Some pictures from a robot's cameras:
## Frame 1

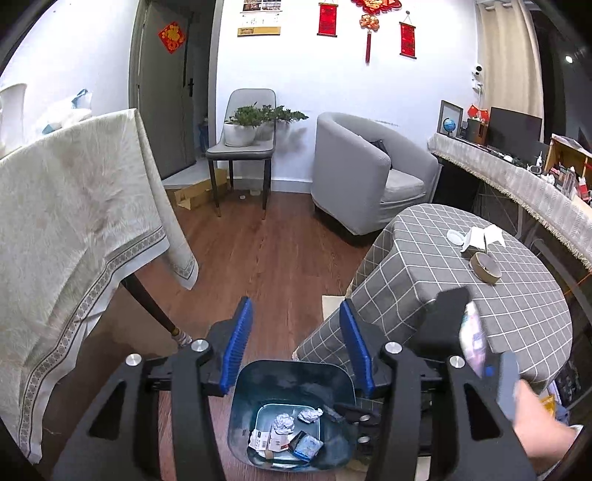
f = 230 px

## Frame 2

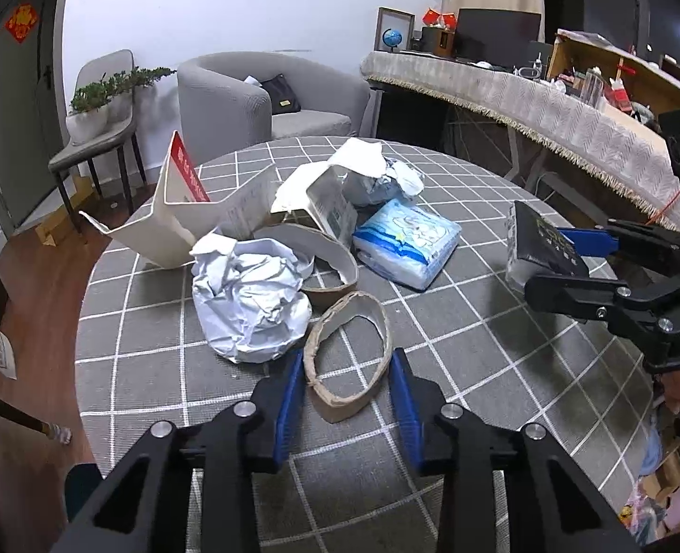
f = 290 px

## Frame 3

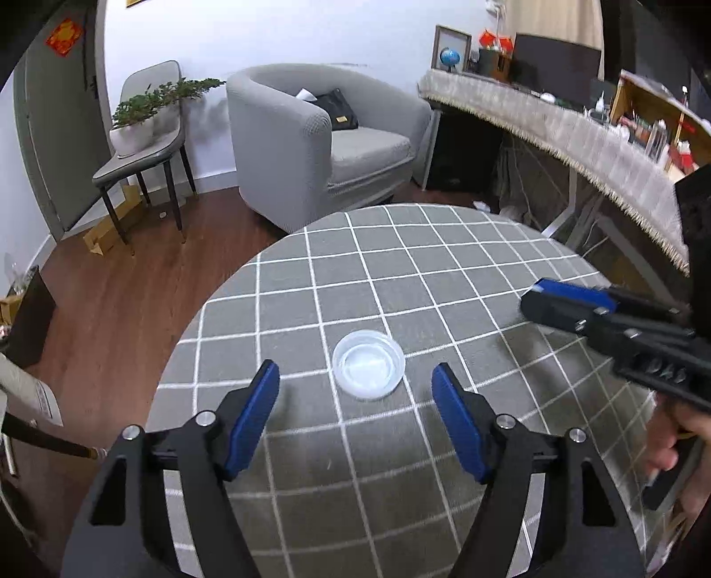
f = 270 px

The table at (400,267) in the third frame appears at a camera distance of 21.1 cm.
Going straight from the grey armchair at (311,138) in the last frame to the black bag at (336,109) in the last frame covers 57.4 cm.
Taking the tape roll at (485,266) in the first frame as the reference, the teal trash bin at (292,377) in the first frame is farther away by 18.2 cm.
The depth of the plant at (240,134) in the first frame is 122.6 cm.
